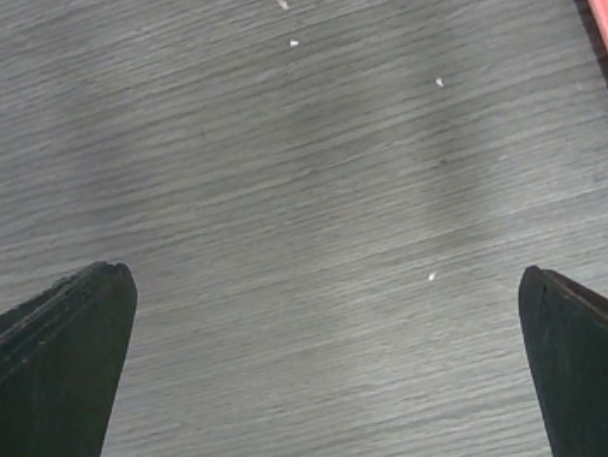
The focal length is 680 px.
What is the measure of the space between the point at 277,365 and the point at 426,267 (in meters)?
0.071

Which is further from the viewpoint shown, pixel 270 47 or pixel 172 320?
pixel 172 320

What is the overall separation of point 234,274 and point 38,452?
0.532ft

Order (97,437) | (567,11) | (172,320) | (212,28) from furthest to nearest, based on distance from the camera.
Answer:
(172,320) > (212,28) > (567,11) > (97,437)

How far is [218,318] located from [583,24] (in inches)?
6.91

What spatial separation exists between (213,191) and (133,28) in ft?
0.226

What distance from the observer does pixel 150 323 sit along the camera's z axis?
0.277 m

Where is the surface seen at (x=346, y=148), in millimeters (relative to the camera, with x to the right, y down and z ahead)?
(16, -30, 252)

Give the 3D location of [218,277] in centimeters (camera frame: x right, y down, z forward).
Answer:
(-3.3, 1.9, 26.9)

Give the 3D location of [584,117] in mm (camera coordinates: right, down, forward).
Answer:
(101, -40, 236)

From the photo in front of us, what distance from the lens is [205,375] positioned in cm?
27.7

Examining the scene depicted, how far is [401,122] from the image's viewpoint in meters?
0.247

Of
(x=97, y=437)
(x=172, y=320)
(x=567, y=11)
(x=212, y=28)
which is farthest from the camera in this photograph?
(x=172, y=320)

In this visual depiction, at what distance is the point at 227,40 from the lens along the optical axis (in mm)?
251

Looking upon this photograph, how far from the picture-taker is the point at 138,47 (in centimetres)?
25.7

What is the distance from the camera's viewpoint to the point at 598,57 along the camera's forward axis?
0.761 feet

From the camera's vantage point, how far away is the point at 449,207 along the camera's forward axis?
9.84 inches

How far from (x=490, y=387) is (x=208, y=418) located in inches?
4.47

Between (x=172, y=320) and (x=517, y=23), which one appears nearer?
(x=517, y=23)

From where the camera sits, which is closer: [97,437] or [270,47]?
[97,437]

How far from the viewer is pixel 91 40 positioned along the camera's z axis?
0.850ft

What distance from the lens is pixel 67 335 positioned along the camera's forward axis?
0.382 feet

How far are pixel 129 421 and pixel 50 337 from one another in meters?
0.190
